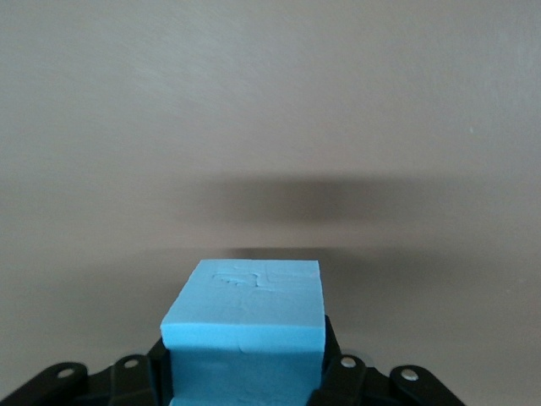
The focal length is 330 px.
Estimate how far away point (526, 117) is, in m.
0.202
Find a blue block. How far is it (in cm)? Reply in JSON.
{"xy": [243, 327], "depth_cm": 12.0}
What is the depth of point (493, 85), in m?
0.197
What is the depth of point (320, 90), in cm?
19.5
